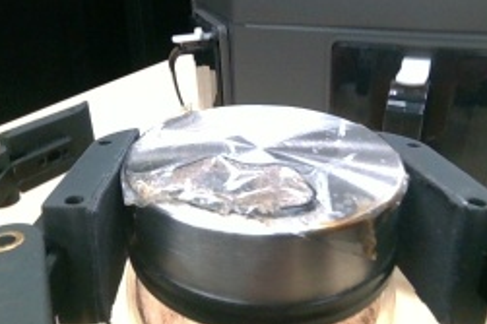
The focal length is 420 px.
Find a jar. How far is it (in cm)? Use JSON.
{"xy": [264, 187], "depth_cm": 7.8}
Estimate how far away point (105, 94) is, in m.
0.586
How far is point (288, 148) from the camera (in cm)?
9.1
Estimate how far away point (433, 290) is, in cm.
8.0
